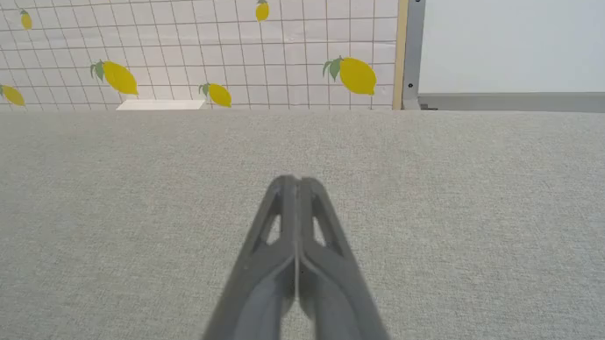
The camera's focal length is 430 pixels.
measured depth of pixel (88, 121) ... 0.494 m
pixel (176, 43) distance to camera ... 0.974 m
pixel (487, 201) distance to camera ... 0.337 m
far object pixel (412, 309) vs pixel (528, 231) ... pixel (528, 231)
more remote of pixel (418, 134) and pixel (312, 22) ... pixel (312, 22)
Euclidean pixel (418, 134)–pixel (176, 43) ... 0.722 m
